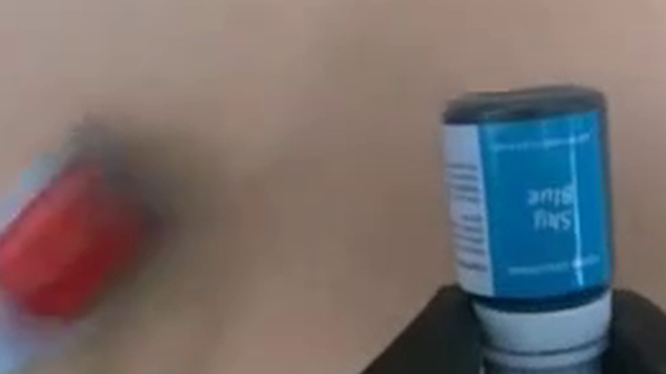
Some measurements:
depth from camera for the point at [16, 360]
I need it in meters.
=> 0.124 meters
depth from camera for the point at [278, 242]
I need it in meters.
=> 0.125 meters
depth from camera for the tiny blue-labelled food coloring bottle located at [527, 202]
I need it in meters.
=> 0.088 meters
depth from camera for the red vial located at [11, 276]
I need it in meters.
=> 0.114 meters
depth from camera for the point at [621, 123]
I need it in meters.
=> 0.112 meters
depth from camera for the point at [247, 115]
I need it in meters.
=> 0.124 meters
